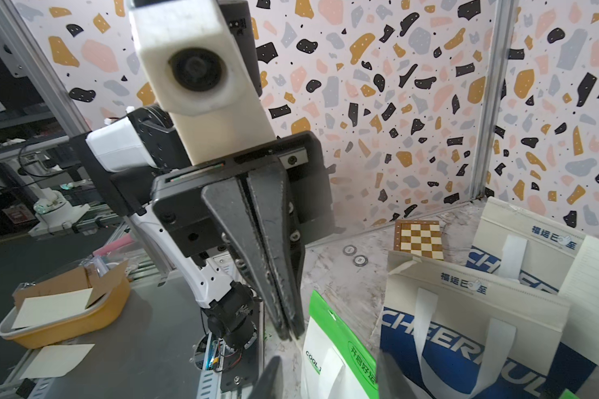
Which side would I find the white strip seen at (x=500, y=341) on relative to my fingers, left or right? right
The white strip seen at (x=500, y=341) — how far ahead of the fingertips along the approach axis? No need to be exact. 16 centimetres
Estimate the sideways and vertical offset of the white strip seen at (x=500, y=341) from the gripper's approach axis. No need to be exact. right: 19 centimetres, then down: 17 centimetres
